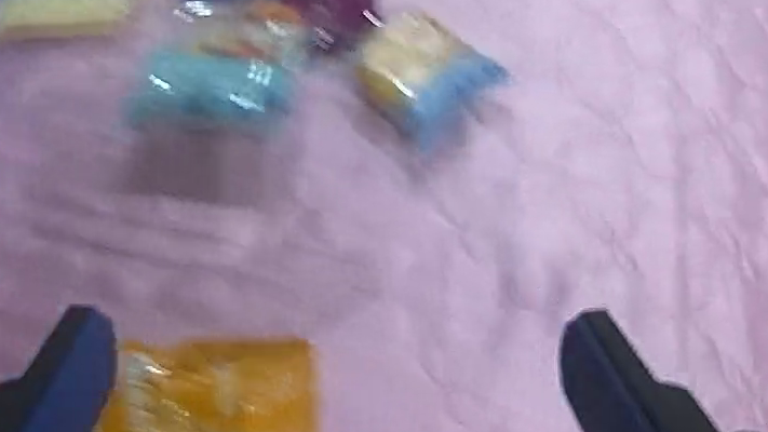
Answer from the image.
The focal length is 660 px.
Input: Point to a light blue pack, then give the depth in inches.
Output: <216, 81>, 11.2 inches
Input: At which pixel can you see a pink-covered table, and how far away, in inches?
Output: <659, 76>, 13.1 inches
